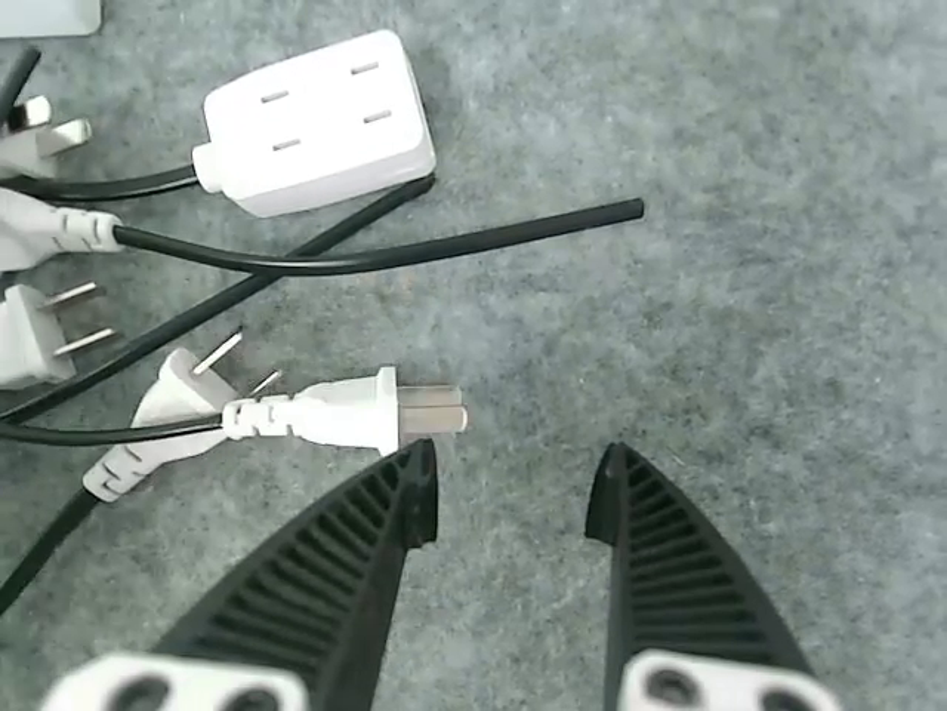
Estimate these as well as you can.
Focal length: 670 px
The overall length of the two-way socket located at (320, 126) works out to 5.8 centimeters.
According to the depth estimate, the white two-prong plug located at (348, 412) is 14.9 centimeters from the camera.
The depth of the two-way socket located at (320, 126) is 15.3 centimeters.
